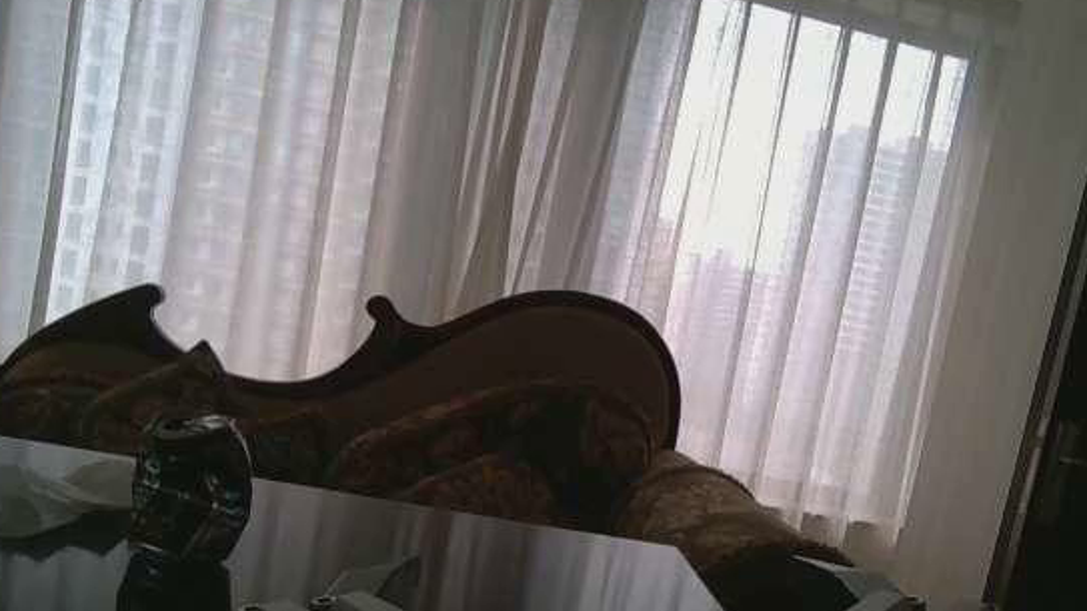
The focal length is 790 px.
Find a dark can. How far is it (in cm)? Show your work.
Location: (193, 487)
Opposite edges: (187, 559), (197, 417)
Size in the image = √((197 − 187)² + (559 − 417)²) = 142 px
Actual size ≈ 9.4 cm
Distance = focal length × actual size / size in the image = 790 × 9.4 / 142 = 52.3 cm
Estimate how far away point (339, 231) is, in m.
2.489
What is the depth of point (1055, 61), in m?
1.981
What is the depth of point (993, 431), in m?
1.969
